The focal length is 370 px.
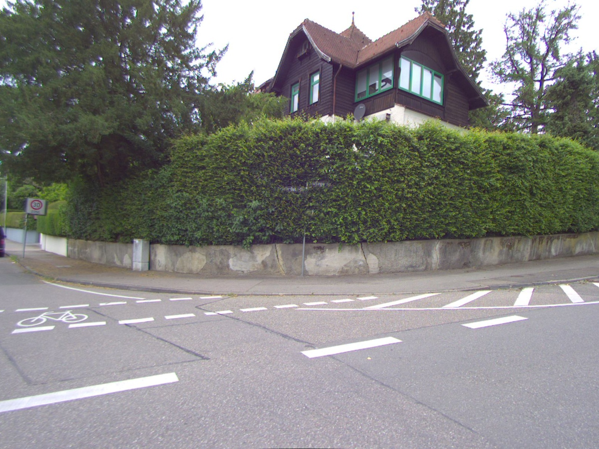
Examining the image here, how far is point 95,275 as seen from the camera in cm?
1262

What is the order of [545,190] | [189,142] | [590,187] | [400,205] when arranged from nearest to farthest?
[400,205]
[189,142]
[545,190]
[590,187]

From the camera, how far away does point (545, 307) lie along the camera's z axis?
7.19m

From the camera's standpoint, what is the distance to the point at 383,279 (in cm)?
1057

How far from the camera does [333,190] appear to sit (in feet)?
38.2

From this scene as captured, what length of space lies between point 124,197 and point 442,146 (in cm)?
1210

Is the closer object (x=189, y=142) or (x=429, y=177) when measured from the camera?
(x=429, y=177)

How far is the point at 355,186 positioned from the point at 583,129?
45.3 ft

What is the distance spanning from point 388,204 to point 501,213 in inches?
197

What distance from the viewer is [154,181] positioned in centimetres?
1382

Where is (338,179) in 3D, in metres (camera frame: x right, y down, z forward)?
(1.22, -1.34, 11.50)

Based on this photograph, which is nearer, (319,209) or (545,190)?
(319,209)

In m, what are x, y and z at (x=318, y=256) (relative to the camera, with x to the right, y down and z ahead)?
(0.60, 0.98, 11.96)

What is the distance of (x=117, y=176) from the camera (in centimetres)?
1694

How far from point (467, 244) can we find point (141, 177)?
12361 millimetres

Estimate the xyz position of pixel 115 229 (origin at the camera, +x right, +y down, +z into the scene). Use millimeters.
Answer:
(-7610, 183, 15366)

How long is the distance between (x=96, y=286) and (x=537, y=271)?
530 inches

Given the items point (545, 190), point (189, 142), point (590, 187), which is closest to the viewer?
point (189, 142)

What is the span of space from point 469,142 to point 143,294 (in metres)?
11.1

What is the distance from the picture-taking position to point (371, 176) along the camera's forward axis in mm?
11426

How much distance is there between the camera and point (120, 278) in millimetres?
11518

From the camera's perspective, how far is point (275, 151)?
463 inches

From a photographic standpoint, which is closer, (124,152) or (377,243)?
(377,243)
